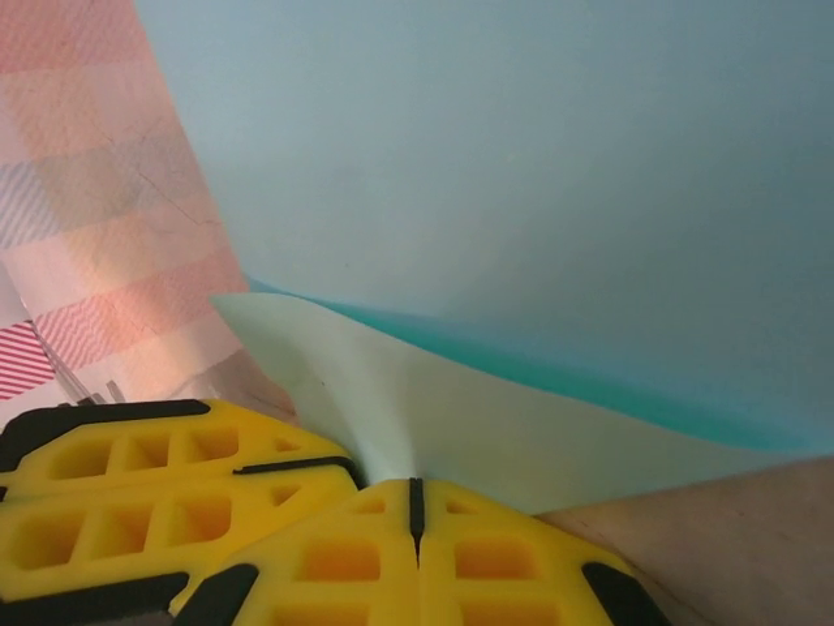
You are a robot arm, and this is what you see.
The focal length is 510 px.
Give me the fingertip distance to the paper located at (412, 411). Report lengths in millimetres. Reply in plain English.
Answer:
The separation between the fingertips and the paper located at (412, 411) measures 20mm.
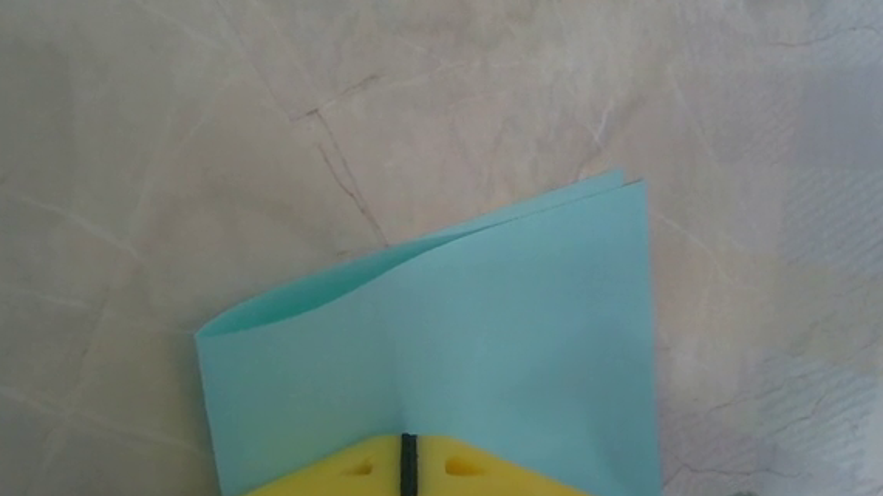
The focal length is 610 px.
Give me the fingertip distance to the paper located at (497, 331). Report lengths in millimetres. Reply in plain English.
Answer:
The separation between the fingertips and the paper located at (497, 331) measures 27mm.
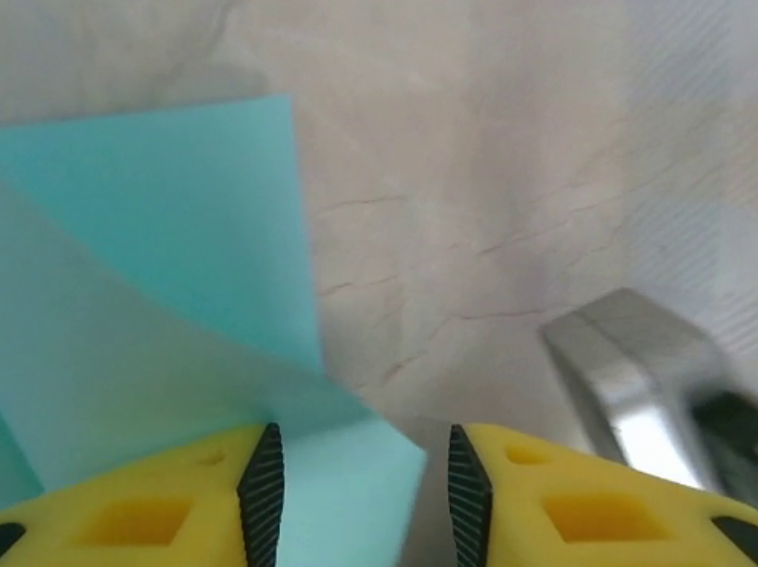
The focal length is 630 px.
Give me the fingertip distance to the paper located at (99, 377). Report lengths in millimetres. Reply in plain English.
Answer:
The separation between the fingertips and the paper located at (99, 377) measures 40mm.
